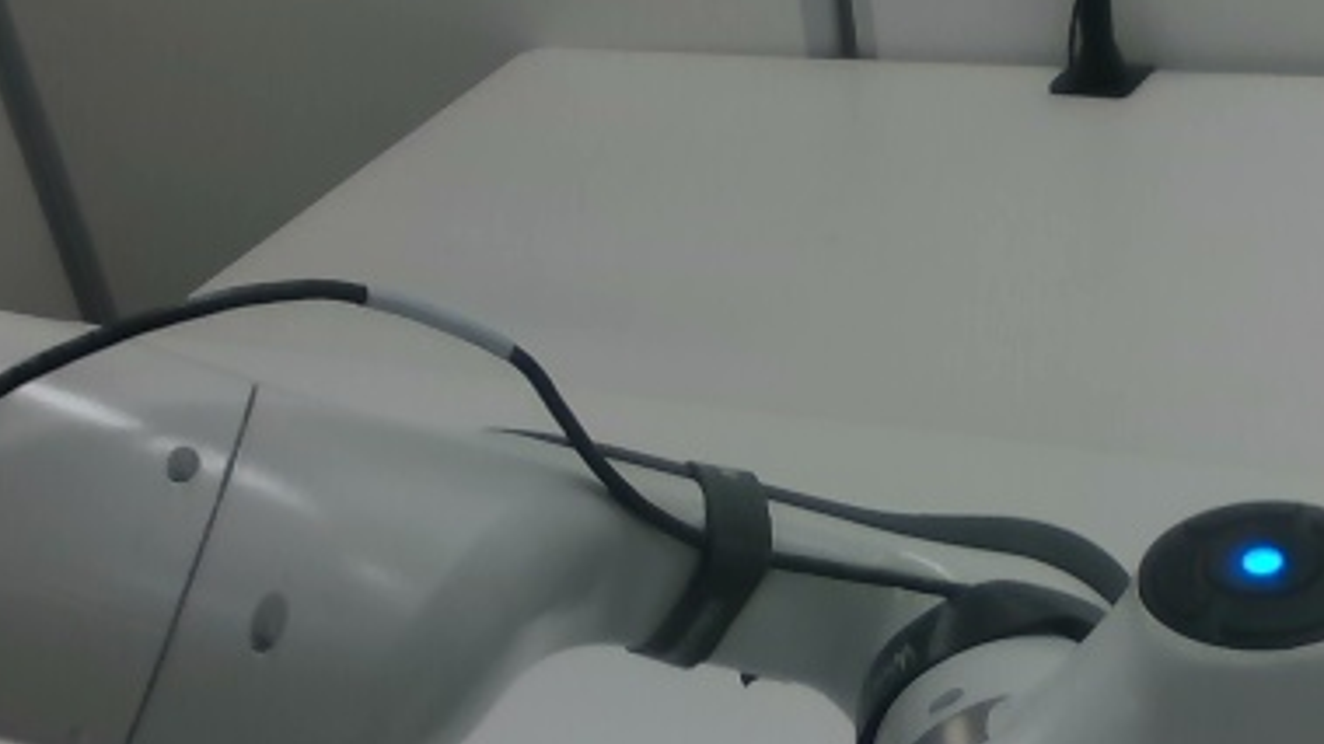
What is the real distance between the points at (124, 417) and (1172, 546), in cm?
28.0
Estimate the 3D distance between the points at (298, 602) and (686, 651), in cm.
18.0
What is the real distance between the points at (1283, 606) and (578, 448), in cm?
21.3
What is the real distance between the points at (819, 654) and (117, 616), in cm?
24.4
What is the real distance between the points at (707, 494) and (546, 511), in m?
0.074
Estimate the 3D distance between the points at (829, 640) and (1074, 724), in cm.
11.8
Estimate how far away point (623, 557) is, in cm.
63.3
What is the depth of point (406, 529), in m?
0.534
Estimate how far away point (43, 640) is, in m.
0.505
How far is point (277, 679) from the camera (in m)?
0.515
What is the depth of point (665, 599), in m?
0.653
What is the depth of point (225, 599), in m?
0.508
